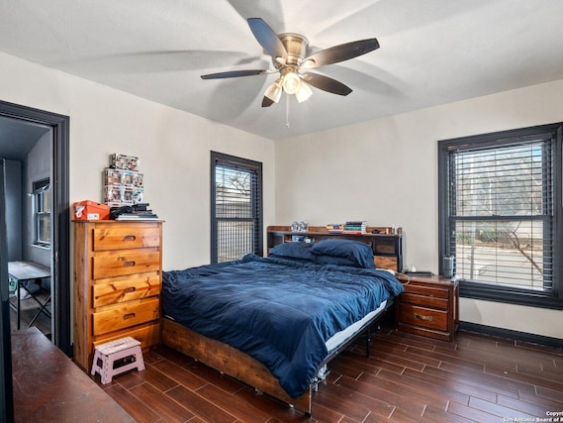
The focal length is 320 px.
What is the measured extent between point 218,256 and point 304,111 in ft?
7.40

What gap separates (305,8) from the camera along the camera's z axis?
6.72ft

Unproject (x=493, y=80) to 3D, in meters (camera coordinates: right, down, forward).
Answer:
(2.05, -1.27, 3.15)

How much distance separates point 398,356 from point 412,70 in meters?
2.60

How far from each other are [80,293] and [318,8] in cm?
289

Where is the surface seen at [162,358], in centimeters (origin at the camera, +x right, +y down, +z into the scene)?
(-106, 131, 279)

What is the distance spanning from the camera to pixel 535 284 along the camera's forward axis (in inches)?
132

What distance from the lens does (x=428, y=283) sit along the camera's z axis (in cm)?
342

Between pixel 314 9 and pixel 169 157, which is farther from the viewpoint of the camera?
pixel 169 157

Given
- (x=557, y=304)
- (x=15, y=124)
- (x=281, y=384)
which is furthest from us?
(x=15, y=124)

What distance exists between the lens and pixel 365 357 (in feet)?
9.50

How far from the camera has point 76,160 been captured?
2910mm

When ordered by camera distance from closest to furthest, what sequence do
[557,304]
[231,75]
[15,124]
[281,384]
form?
[281,384] → [231,75] → [557,304] → [15,124]

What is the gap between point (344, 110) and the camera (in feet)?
12.8

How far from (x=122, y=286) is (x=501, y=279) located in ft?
12.7

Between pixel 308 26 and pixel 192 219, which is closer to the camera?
pixel 308 26

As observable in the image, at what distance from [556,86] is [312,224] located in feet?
10.2

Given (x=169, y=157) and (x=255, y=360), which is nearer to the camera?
(x=255, y=360)

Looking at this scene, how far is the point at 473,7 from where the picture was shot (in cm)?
206

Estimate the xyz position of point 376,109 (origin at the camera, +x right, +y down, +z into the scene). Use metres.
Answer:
(1.15, -1.24, 3.90)

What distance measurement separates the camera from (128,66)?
2.75m

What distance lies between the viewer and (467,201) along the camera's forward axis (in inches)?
147

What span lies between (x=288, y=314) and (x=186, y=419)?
908mm
